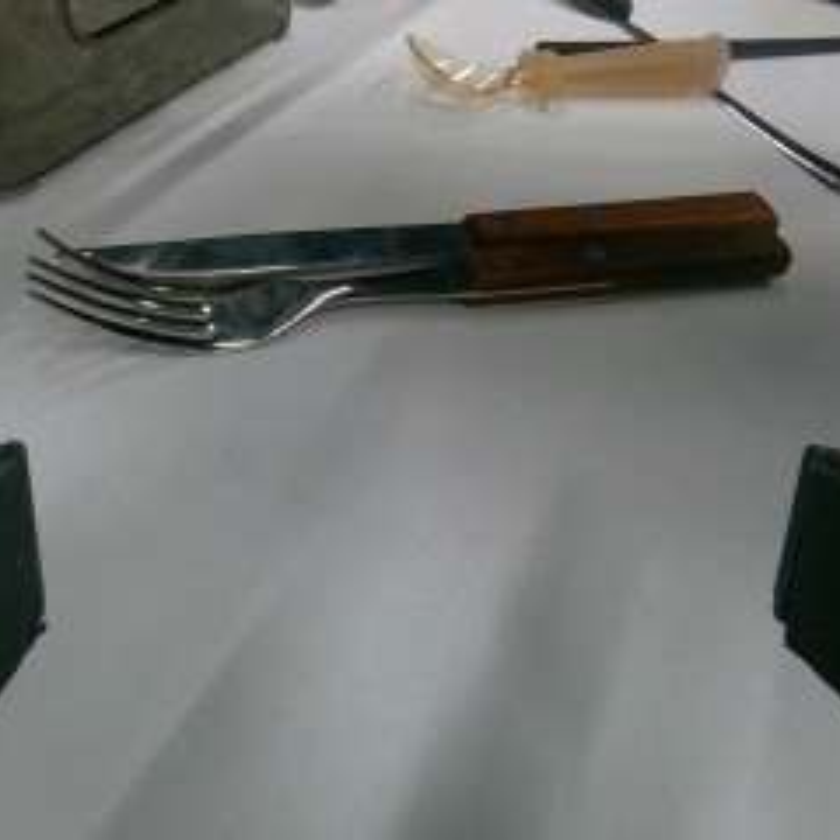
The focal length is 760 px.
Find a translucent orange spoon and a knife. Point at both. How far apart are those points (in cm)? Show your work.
Translucent orange spoon: pixel (666, 68), depth ≈ 27.8 cm
Knife: pixel (691, 239), depth ≈ 21.1 cm
Difference across the image ≈ 8.2 cm
Depth difference = 27.8 - 21.1 = 6.7 cm
Straight-line distance = sqrt(difference across the image^2 + depth difference^2) = sqrt(8.2^2 + 6.7^2) = 10.6 cm
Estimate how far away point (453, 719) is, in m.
0.131
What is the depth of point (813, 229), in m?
0.241
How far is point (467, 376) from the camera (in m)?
0.183
